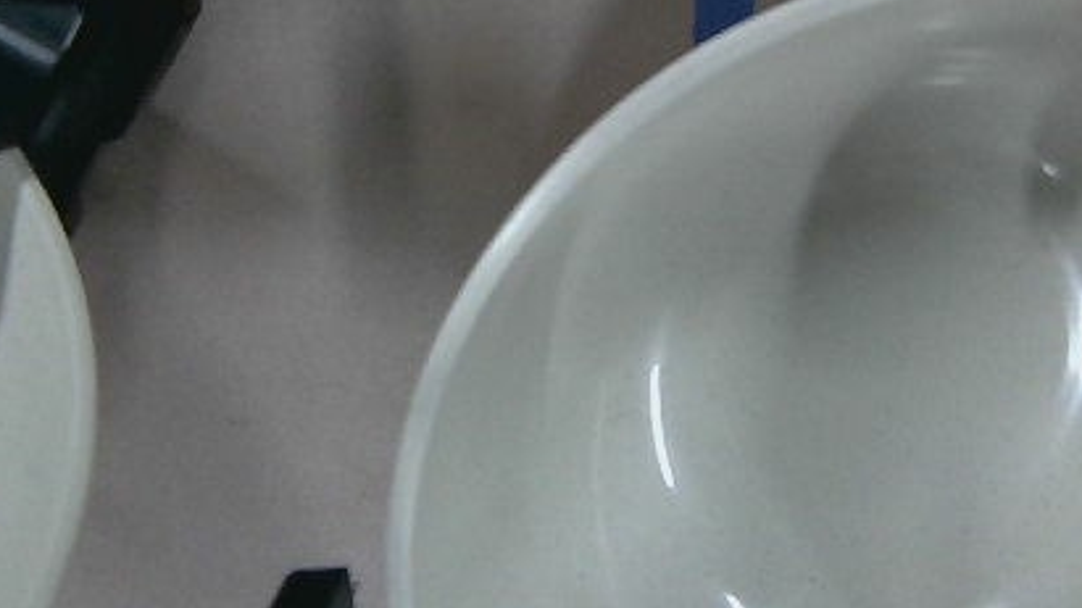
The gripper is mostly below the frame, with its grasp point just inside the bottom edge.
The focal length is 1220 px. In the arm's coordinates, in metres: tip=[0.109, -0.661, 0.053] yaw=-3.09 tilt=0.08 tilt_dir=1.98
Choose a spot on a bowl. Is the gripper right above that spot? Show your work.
Bowl: pixel (1001, 272)
Going straight down, the gripper lands at: (691, 432)
Offset right in the image ≈ 0.054 m
Offset up in the image ≈ 0.024 m
Image right, in the arm's axes = (cos(yaw), sin(yaw)) = (cos(-3.09), sin(-3.09)) = (-0.999, -0.052)
Image up, in the arm's axes = (-sin(yaw), cos(yaw)) = (0.052, -0.999)
Move = offset right × image right + offset up × image up = 0.054 × (-0.999, -0.052) + 0.024 × (0.052, -0.999) = (-0.053, -0.027) m
New position = tip + move = (0.109, -0.661) + (-0.053, -0.027) = (0.056, -0.688) m
Length of the move = √((-0.053)² + (-0.027)²) = 0.059 m
Lined up (within 0.02 m)? 0.059 ≥ 0.02, so no
